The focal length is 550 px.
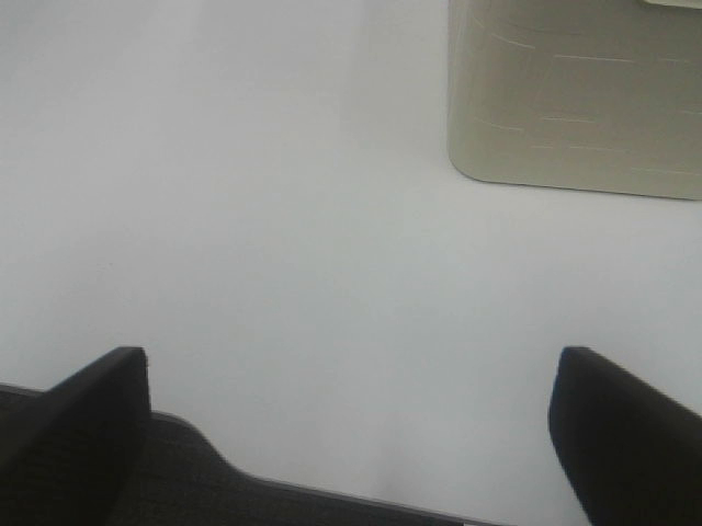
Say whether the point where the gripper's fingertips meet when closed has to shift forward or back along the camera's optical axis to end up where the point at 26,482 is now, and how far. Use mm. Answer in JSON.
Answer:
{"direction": "back", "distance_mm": 44}

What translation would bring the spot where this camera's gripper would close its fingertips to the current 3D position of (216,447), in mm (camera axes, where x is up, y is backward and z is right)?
(-84, -191, -76)

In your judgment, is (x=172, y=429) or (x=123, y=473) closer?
(x=123, y=473)

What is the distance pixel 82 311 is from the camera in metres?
0.356

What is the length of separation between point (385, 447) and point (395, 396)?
0.030 meters

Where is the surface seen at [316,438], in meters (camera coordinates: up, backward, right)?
(-0.111, -0.315, -0.020)

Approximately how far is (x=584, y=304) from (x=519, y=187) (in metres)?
0.103

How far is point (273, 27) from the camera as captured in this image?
0.525 m

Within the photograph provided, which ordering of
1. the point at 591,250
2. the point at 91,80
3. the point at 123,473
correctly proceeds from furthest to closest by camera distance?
the point at 91,80 → the point at 591,250 → the point at 123,473

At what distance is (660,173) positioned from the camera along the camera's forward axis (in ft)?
1.275

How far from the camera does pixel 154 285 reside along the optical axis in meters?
0.368

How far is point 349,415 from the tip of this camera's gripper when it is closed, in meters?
0.213

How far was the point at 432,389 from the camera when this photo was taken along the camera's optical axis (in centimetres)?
33.2

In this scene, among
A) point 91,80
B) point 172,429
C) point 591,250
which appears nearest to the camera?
point 172,429

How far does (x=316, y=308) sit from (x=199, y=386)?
0.086 meters

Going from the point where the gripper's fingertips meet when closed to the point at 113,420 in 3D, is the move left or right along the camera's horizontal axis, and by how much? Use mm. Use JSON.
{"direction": "left", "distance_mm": 44}

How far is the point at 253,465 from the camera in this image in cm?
30.7

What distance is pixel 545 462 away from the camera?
1.013 feet

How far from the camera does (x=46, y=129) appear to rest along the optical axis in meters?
0.446

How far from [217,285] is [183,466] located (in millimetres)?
115

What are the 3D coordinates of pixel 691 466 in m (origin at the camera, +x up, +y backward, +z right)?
(-0.031, -0.077, 0.047)

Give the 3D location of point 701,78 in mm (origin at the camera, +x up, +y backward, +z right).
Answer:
(94, -314, 198)

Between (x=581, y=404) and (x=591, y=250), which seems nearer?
(x=581, y=404)

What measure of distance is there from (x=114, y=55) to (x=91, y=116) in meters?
0.078

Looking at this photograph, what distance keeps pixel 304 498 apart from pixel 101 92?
369 mm

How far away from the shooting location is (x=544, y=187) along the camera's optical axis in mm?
422

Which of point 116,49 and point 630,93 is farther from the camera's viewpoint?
point 116,49
